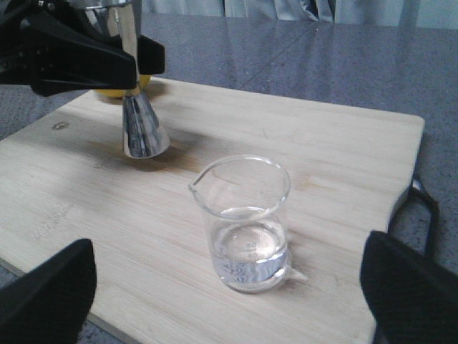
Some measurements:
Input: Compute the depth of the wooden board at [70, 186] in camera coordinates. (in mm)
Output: Approx. 277 millimeters
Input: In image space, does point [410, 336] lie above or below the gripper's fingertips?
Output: Below
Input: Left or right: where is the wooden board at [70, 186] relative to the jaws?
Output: Left
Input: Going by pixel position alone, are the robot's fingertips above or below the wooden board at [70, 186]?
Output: Below
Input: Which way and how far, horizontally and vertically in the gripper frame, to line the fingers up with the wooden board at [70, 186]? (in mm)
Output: Left by 125 millimeters and down by 43 millimeters
